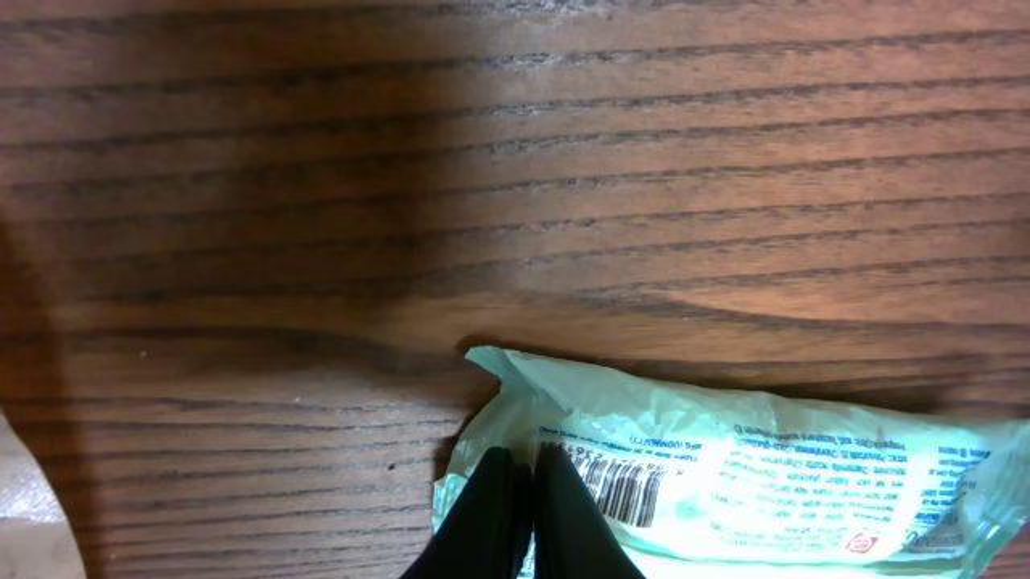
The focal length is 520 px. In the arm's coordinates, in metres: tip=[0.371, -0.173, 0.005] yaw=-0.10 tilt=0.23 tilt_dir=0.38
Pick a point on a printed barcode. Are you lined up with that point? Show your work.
Printed barcode: pixel (625, 486)
Going straight down, the gripper lands at: (498, 432)
Error right in the image ≈ 0.019 m
Error up in the image ≈ -0.001 m
Image right, in the arm's axes = (cos(yaw), sin(yaw)) = (cos(-0.10), sin(-0.10)) = (0.995, -0.100)
Image up, in the arm's axes = (-sin(yaw), cos(yaw)) = (0.100, 0.995)
Move = error right · image right + error up · image up = 0.019 · (0.995, -0.100) + (-0.001) · (0.100, 0.995) = (0.019, -0.003) m
Goal = tip + move = (0.371, -0.173) + (0.019, -0.003) = (0.390, -0.176) m
Length of the move = √(0.019² + (-0.003)²) = 0.019 m
Lined up (within 0.02 m)? 0.019 < 0.02, so yes
